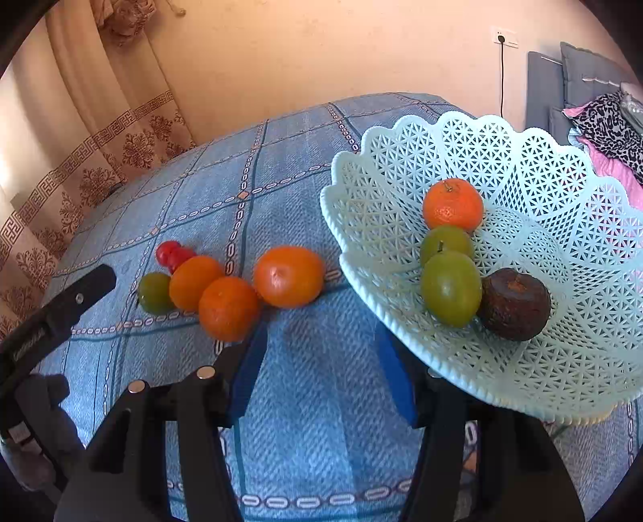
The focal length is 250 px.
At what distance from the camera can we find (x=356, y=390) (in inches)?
4.26

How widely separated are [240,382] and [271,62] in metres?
1.080

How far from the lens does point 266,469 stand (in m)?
0.091

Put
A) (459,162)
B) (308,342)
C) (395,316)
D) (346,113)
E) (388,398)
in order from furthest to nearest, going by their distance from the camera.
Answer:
(346,113) > (459,162) > (308,342) > (388,398) > (395,316)

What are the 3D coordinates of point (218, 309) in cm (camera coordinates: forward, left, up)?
(12.7, 5.6, -2.6)

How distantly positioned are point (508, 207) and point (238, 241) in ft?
0.716

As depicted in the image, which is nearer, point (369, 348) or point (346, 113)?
point (369, 348)

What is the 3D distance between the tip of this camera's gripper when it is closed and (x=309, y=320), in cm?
1.3

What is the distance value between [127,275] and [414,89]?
116.6 centimetres

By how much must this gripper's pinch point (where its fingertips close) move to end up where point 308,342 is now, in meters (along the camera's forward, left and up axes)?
(0.003, 0.007, -0.007)

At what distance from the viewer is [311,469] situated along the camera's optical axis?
3.45 inches

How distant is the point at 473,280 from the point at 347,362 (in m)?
0.073

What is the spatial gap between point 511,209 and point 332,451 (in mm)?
199

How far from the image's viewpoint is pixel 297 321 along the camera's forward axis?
141mm

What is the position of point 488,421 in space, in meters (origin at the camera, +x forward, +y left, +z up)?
(0.052, -0.053, -0.049)

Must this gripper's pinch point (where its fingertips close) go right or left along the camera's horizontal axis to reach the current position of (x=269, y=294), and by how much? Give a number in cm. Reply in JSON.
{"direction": "left", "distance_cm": 2.9}

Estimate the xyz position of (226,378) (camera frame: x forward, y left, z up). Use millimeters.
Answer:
(73, 31, -39)

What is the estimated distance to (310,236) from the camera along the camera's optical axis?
0.182 metres

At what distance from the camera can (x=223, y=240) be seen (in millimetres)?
206

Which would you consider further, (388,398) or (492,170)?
(492,170)

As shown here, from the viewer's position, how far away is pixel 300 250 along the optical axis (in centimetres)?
14.1

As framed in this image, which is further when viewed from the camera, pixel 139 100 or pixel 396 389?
pixel 139 100

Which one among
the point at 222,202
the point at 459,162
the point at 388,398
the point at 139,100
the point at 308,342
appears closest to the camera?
the point at 388,398

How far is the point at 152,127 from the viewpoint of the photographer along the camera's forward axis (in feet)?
2.493

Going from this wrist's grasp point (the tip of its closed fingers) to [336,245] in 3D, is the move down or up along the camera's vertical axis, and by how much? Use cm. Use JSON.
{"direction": "up", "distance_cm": 4.9}

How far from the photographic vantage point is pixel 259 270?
142mm

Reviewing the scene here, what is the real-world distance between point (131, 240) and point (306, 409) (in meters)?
0.307
